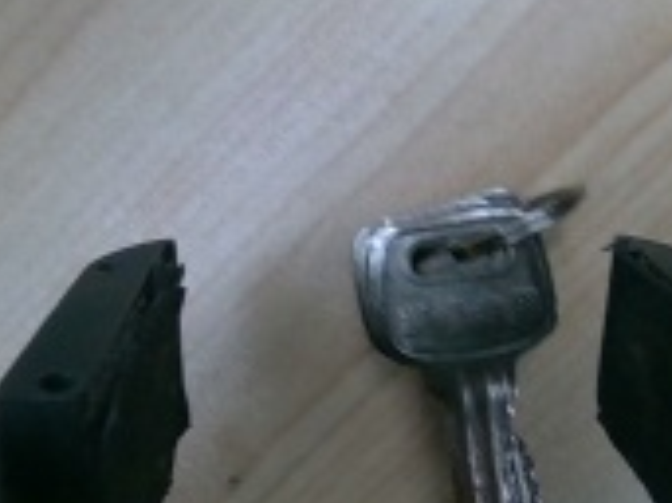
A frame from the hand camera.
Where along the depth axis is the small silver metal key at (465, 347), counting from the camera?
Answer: Roughly 119 millimetres.
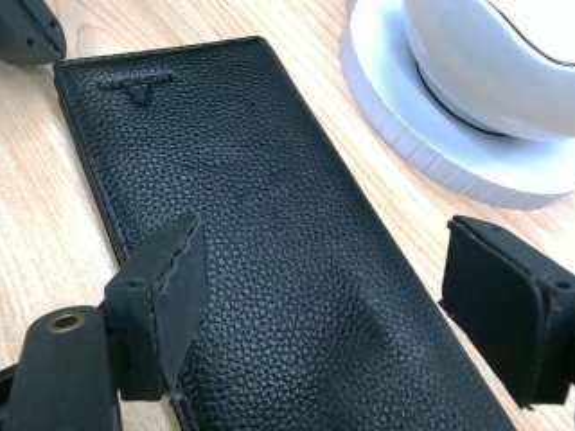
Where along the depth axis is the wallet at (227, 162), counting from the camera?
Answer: Roughly 142 millimetres.
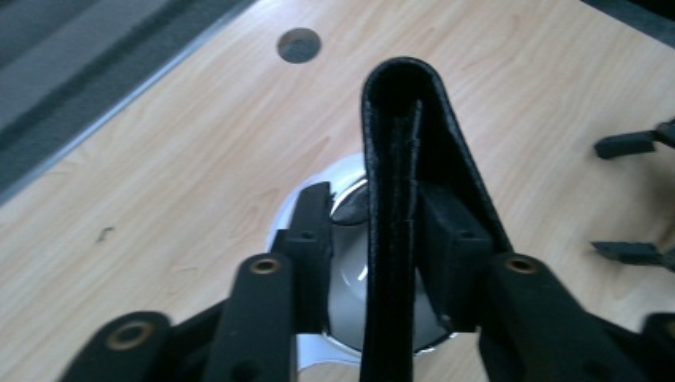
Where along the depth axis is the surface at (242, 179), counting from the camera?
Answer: Roughly 328 millimetres.
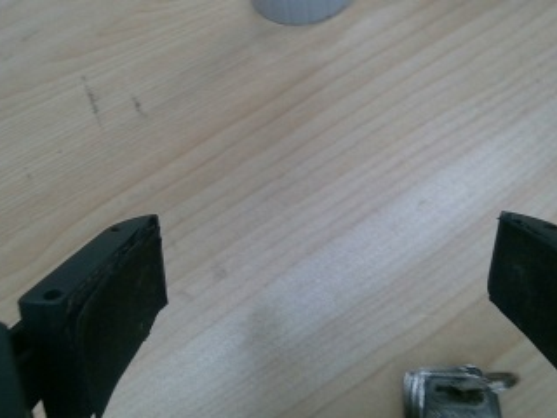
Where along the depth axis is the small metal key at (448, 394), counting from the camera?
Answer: Roughly 115 millimetres.
